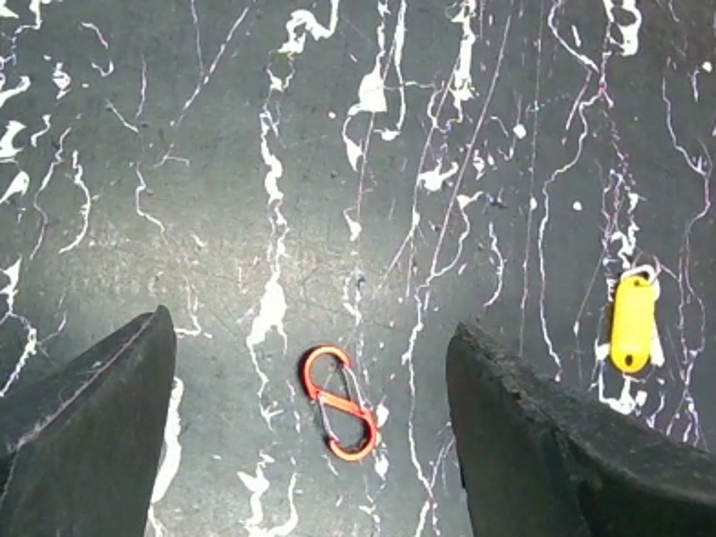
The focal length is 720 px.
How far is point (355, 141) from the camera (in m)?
0.320
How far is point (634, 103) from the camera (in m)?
0.378
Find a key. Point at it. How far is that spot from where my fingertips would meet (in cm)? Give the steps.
Where the fingertips would meet: pixel (306, 333), depth ≈ 14.9 cm
Key: pixel (632, 322), depth ≈ 35.9 cm
Ahead = object depth - fingertip depth = 35.9 - 14.9 = 21.0 cm
Right of the fingertips ≈ 16.2 cm
Down from the fingertips ≈ 2.1 cm
Straight-line distance = √(ahead² + right² + down²) = √(21.0² + 16.2² + 2.1²) = 26.6 cm
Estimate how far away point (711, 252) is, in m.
0.387
